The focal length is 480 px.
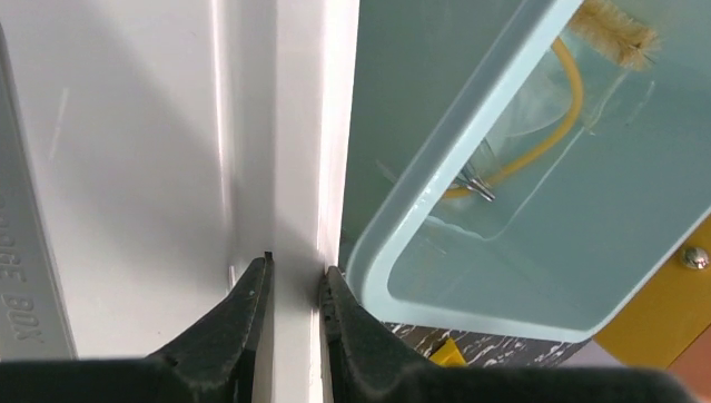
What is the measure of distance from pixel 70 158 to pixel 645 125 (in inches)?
15.36

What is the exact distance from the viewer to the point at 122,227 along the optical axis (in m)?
0.133

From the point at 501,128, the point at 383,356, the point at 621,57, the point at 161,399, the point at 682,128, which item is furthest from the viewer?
the point at 501,128

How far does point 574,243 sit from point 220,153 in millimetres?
338

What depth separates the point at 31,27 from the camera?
108 millimetres

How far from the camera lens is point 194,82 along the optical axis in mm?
119

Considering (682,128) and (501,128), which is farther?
(501,128)

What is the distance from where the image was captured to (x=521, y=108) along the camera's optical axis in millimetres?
414

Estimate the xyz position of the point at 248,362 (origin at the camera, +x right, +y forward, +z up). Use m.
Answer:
(-0.016, 0.072, -0.025)

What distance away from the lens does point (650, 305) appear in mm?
470

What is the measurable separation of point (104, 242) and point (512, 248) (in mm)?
351

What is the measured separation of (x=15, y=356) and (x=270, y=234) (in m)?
0.103

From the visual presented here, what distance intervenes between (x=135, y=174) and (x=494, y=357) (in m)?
0.576

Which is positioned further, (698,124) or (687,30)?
(698,124)

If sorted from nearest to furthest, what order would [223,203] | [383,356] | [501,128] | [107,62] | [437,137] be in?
[383,356] → [107,62] → [223,203] → [437,137] → [501,128]

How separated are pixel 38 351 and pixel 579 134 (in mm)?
398

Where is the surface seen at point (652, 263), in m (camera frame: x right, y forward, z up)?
(0.208, 0.360, -0.044)

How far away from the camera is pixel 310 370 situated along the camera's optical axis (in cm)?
15.9

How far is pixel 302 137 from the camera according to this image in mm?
118

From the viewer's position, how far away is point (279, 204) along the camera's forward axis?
127 mm

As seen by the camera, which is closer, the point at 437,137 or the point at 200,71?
the point at 200,71

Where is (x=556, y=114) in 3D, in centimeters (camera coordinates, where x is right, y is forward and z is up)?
(16.5, 41.6, 7.2)

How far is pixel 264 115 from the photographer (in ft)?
0.388
